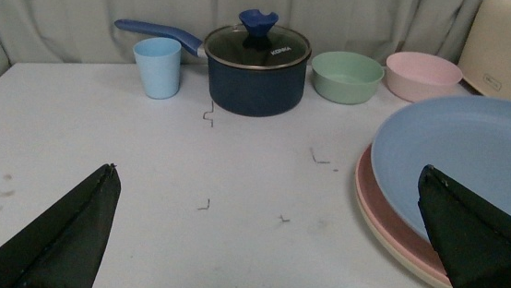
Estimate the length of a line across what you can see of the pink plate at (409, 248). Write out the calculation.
True size ≈ 13.3 cm
Edge pixels: (356, 165), (429, 283)
Size in the image = √((429 − 356)² + (283 − 165)²) = 139 px
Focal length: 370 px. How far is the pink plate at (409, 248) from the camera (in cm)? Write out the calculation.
Depth = focal length × true size ÷ size in the image = 370 × 13.3 ÷ 139 = 35.4 cm
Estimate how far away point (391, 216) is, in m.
0.37
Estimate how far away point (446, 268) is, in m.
0.09
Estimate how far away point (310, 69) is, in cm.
68.6
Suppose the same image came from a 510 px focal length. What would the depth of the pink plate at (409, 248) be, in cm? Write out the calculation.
Depth = focal length × true size ÷ size in the image = 510 × 13.3 ÷ 139 = 48.8 cm
